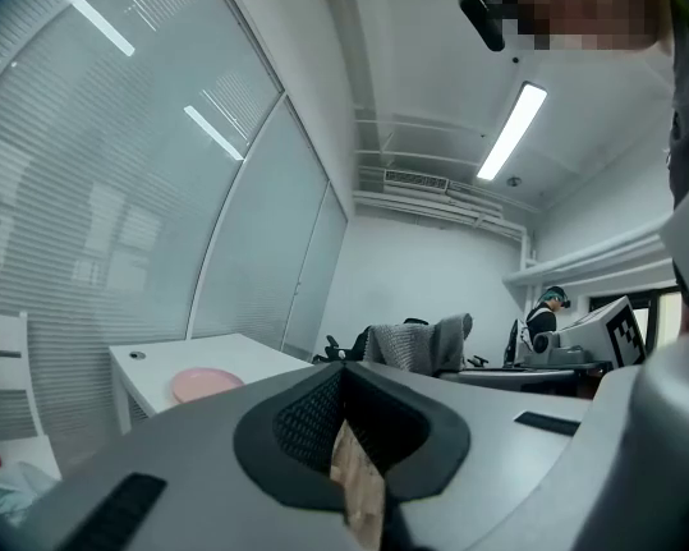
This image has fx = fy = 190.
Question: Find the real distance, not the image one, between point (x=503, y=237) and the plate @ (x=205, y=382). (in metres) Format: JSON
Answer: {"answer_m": 3.99}

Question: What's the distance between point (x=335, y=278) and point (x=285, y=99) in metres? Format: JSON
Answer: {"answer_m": 2.31}

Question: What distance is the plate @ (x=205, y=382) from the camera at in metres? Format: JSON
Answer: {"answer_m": 0.54}

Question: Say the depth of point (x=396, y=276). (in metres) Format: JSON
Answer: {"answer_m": 2.83}

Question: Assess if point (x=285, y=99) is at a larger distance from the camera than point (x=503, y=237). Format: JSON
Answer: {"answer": false}

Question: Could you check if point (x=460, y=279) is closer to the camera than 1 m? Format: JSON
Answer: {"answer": false}

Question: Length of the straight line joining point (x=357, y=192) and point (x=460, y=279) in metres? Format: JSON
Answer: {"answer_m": 2.08}

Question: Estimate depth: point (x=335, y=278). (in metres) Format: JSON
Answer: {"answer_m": 2.93}

